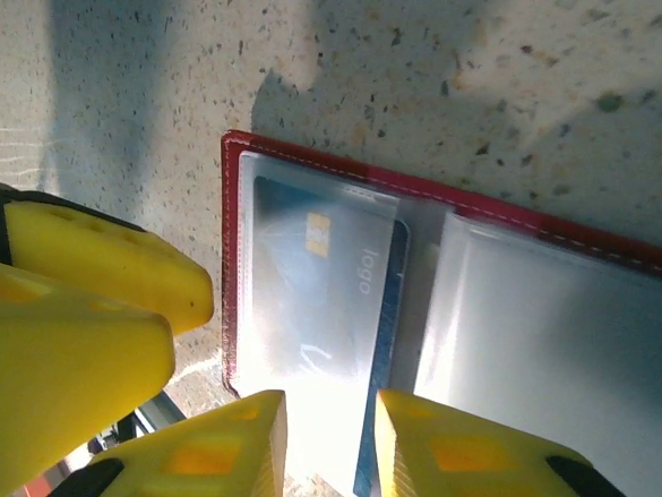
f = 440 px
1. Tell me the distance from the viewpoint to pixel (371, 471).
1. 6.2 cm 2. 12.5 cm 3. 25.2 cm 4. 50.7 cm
2
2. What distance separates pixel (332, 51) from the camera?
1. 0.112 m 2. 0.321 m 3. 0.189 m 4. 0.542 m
1
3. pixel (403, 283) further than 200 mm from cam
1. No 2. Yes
1
